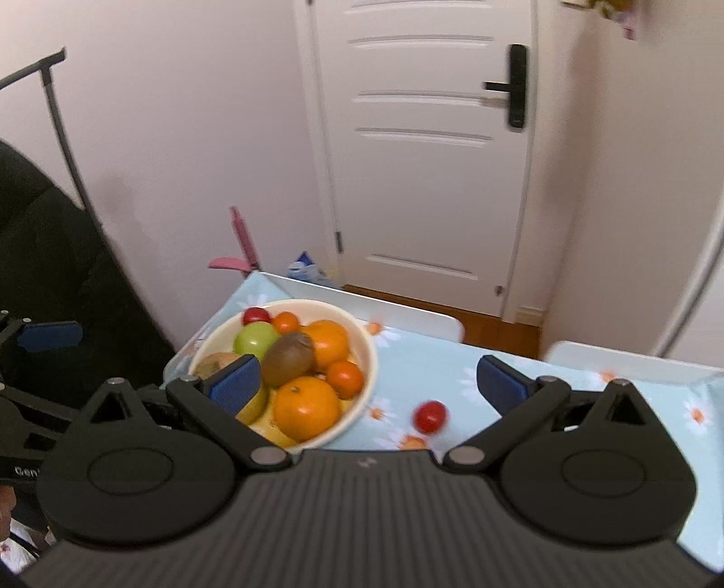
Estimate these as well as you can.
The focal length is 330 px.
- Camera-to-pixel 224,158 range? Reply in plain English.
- Around 901 millimeters.
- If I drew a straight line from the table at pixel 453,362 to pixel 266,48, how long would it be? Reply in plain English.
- approx 1106 millimeters
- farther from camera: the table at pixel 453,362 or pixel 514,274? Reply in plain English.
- Pixel 514,274, by depth.
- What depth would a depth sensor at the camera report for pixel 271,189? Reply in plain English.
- It's about 1139 millimeters away.
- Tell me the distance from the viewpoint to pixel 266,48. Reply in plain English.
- It's roughly 904 millimeters from the lens.
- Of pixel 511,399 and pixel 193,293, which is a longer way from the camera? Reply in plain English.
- Pixel 193,293, I'd say.
